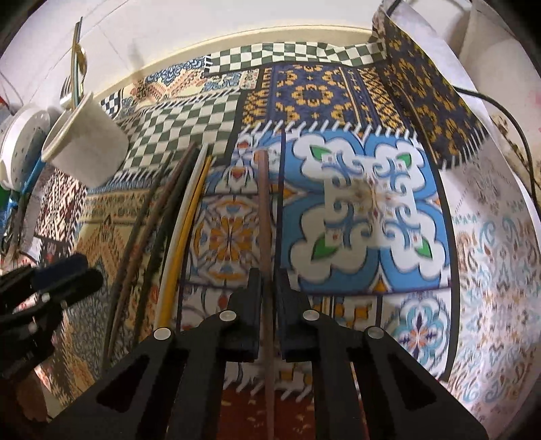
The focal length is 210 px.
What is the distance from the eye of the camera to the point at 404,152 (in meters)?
0.139

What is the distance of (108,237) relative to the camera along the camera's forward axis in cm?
16.2

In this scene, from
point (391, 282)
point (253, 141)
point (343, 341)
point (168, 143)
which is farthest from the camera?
point (168, 143)

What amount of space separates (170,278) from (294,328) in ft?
0.323

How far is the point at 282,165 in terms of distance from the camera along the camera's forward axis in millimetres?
150

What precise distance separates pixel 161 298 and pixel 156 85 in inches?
11.57

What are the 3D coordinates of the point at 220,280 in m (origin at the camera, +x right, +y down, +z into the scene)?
(-0.029, 0.037, 0.131)

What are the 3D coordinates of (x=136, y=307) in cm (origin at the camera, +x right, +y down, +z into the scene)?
(-10.2, 6.6, 13.4)

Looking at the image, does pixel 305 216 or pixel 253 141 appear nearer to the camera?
pixel 305 216

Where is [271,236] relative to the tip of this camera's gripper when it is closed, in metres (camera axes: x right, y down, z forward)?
(0.003, -0.028, 0.006)

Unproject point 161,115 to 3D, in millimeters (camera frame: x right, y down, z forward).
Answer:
(-125, -130, 205)

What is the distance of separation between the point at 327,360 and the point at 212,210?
0.123m

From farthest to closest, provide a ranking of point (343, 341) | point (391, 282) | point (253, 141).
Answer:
point (253, 141)
point (391, 282)
point (343, 341)

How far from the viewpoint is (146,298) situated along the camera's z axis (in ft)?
0.444

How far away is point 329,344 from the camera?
0.063 metres

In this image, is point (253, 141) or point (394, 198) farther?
point (253, 141)

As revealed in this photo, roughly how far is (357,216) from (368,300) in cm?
5.5

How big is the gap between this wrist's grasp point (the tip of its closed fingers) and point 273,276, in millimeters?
7

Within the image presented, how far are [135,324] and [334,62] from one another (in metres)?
0.346

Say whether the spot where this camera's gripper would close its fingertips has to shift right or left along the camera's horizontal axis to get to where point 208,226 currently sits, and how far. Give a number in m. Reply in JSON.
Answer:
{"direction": "left", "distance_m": 0.042}

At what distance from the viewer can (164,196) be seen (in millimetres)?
159

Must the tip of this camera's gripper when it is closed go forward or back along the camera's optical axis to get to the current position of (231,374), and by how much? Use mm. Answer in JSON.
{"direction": "back", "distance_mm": 21}

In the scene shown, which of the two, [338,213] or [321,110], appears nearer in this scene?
[338,213]

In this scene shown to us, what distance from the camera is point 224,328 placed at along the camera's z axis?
71mm

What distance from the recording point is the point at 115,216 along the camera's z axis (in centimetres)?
16.8

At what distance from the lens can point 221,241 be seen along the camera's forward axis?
14.0 centimetres

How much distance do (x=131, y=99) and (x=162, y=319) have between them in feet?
1.085
